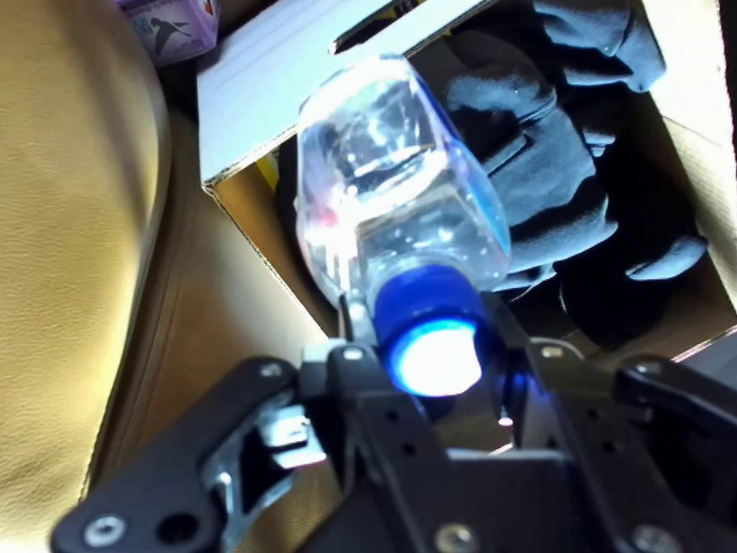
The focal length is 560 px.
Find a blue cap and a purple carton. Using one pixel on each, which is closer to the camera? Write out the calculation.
Blue cap: pixel (428, 313), depth: about 14.4 cm
Purple carton: pixel (176, 24), depth: about 45.2 cm
Comparison: 14.4 < 45.2
Closer: blue cap
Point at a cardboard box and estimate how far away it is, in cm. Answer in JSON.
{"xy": [275, 60], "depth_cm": 40.3}
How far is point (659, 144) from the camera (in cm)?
47.2
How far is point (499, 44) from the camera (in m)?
0.385
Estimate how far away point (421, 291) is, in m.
0.152
